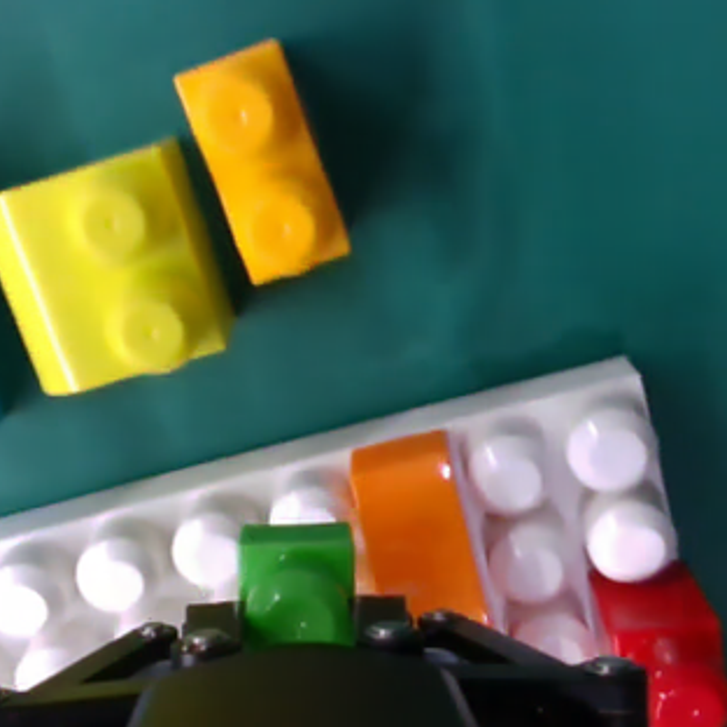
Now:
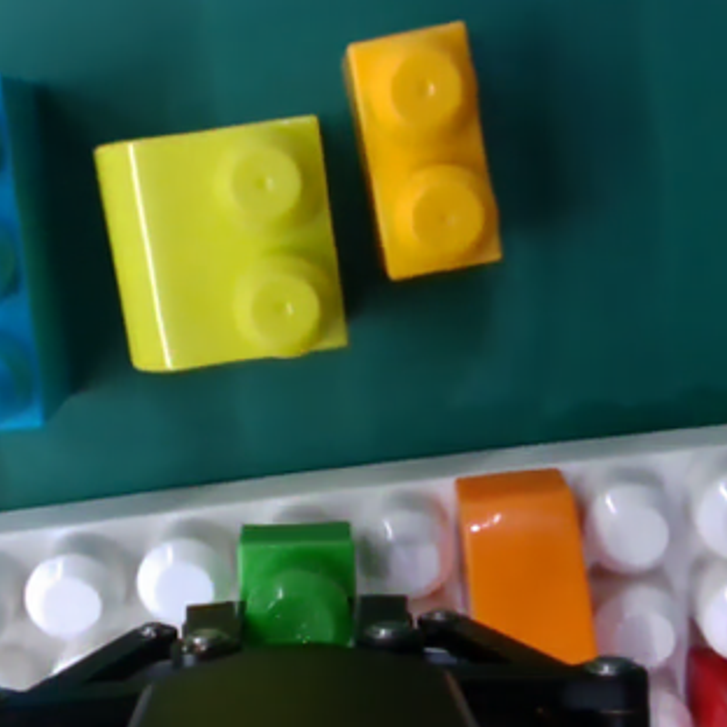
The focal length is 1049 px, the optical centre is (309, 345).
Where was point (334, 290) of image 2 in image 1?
[202, 302]
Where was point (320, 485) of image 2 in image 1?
[234, 471]
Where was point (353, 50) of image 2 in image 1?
[178, 81]
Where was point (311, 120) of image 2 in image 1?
[156, 150]
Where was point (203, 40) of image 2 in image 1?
[61, 83]
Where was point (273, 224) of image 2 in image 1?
[130, 256]
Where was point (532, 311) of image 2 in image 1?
[406, 285]
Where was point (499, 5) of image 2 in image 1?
[326, 9]
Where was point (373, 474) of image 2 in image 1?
[283, 453]
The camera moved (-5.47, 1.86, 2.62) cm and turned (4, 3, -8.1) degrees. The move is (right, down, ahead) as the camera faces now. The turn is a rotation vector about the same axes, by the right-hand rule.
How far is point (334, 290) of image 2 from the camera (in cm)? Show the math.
Same point in image 1: (202, 302)
Lens distortion: small
With the camera's turn undone = (202, 302) rotated by (-4, -3, 8.1) degrees = (148, 356)
Shift in x = 148 - 334 = -186 px
Pixels from centre = 148 - 309 = -161 px
Depth = (focal length · move right - pixels from centre · move ahead) / shift = (1049 · (-5.47) - (-161) · 2.62) / (-186) = (-5738.03 - (-421.82)) / (-186) = -5316.21 / (-186) = 28.6 cm
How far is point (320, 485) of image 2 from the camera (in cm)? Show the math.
Same point in image 1: (234, 471)
Lens distortion: small
With the camera's turn undone = (234, 471) rotated by (-4, -3, 8.1) degrees = (155, 531)
Shift in x = 155 - 320 = -165 px
Pixels from centre = 155 - 309 = -154 px
Depth = (focal length · move right - pixels from centre · move ahead) / shift = (1049 · (-5.47) - (-154) · 2.62) / (-165) = (-5738.03 - (-403.48)) / (-165) = -5334.55 / (-165) = 32.3 cm
